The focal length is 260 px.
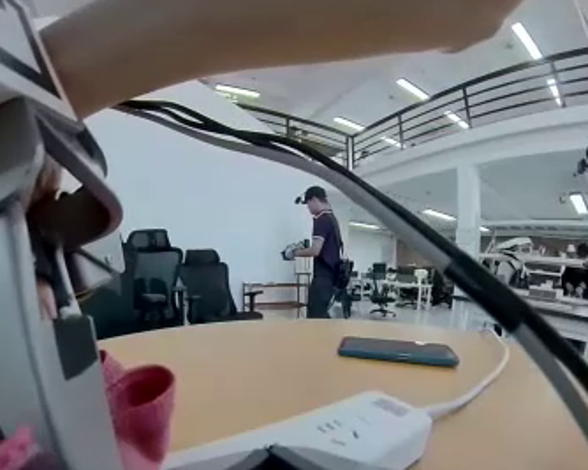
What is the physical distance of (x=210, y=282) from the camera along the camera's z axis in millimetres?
2449

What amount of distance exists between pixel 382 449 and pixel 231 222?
291.4 cm

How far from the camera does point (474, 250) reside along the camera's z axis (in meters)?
3.611

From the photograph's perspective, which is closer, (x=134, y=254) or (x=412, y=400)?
(x=412, y=400)

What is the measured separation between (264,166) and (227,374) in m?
3.237

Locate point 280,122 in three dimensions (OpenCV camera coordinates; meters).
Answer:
(-0.241, -2.314, 5.549)

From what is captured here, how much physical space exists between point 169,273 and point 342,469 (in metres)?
2.125

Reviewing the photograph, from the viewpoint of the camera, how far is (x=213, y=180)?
9.389 feet

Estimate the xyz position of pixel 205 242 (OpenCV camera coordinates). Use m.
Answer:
(-0.908, 0.047, 2.681)

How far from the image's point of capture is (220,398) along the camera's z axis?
8.06 inches

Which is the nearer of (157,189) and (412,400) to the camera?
(412,400)

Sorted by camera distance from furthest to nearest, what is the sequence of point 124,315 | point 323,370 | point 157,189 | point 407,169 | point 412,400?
1. point 407,169
2. point 157,189
3. point 124,315
4. point 323,370
5. point 412,400

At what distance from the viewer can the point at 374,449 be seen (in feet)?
0.358

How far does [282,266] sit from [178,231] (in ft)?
4.390

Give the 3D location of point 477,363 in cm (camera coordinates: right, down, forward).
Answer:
(26.4, 16.1, 30.6)

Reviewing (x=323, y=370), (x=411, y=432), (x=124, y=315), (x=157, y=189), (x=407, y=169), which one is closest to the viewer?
(x=411, y=432)

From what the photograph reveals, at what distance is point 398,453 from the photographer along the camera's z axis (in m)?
0.112

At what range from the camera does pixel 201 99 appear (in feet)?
9.447

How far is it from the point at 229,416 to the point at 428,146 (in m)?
4.991

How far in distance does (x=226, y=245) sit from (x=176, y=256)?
842 millimetres

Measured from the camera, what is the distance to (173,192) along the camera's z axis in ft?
8.389

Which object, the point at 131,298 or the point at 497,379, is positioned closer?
the point at 497,379

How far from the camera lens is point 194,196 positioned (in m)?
2.692
